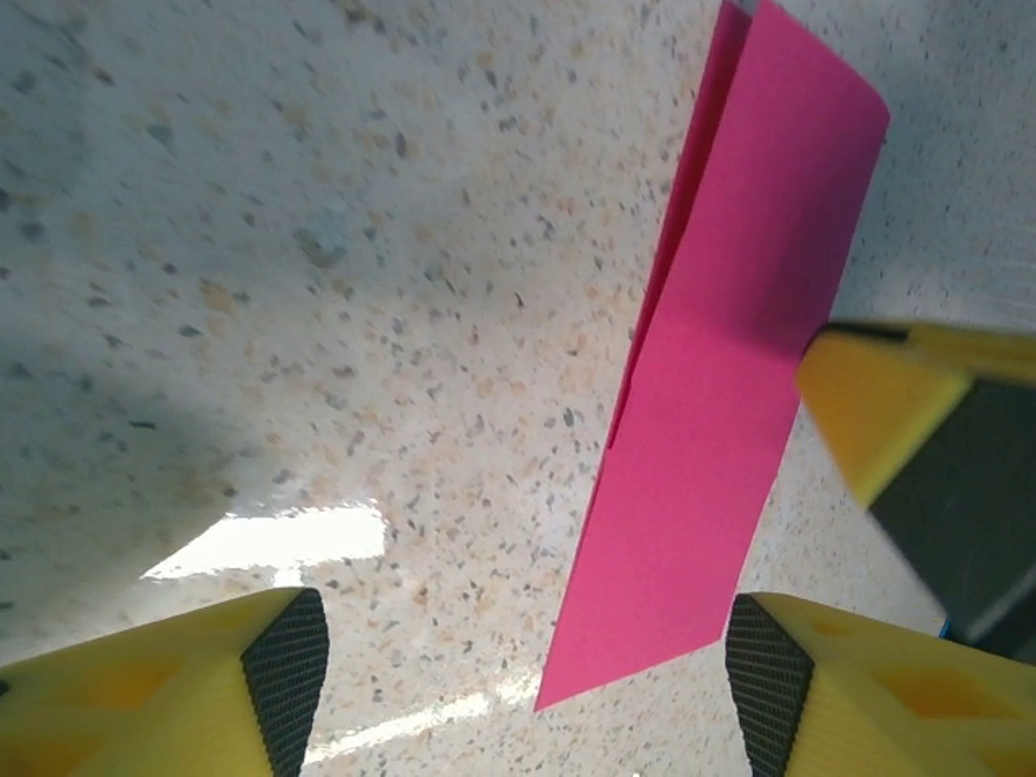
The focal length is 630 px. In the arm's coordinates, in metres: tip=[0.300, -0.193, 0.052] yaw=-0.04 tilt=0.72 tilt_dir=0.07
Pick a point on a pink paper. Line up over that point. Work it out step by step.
Pink paper: at (785, 133)
Spot straight below the gripper: (384, 500)
Offset right in the image ≈ 0.125 m
Offset up in the image ≈ 0.065 m
Image right, in the arm's axes = (cos(yaw), sin(yaw)) = (cos(-0.04), sin(-0.04)) = (0.999, -0.040)
Image up, in the arm's axes = (-sin(yaw), cos(yaw)) = (0.040, 0.999)
Move = offset right × image right + offset up × image up = 0.125 × (0.999, -0.040) + 0.065 × (0.040, 0.999) = (0.127, 0.060) m
Target = tip + move = (0.300, -0.193) + (0.127, 0.060) = (0.427, -0.133) m
Length of the move = √(0.127² + 0.060²) = 0.140 m
Lined up already (within 0.02 m)? 0.140 ≥ 0.02, so no
